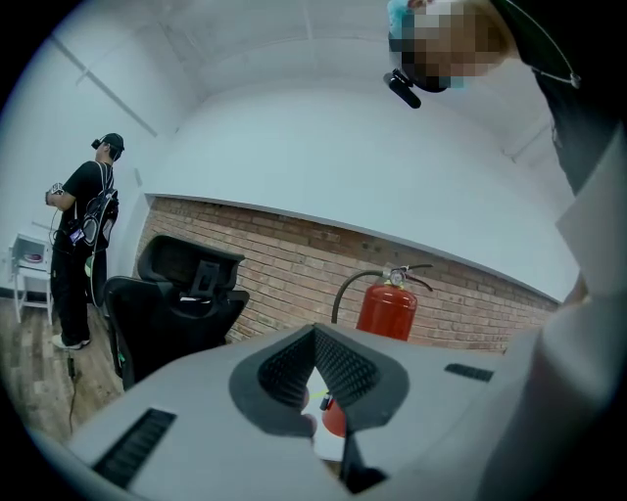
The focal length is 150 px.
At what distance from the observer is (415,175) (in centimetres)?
71.3

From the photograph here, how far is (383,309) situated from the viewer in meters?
0.29

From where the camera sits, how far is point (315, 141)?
825mm

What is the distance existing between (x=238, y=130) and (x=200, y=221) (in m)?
0.82

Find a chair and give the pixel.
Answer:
(176, 303)

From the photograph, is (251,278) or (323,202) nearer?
(323,202)

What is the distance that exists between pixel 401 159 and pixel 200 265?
3.637 ft

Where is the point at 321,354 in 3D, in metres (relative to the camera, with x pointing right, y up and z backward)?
(0.007, -0.075, -0.094)

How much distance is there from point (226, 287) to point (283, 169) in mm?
721

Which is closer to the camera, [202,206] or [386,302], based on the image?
[386,302]

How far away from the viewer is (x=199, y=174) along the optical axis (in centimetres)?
92.8

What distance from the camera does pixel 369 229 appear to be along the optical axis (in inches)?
28.04

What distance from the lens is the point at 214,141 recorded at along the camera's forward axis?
0.98 metres

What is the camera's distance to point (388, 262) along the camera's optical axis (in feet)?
2.65

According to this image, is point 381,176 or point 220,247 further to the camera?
point 220,247

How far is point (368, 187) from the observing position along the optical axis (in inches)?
29.06

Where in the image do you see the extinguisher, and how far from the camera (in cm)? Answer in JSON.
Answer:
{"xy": [388, 308], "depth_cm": 28.3}

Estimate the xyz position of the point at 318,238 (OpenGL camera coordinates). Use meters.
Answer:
(0.041, 0.078, -0.883)

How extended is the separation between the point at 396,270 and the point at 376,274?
0.05m
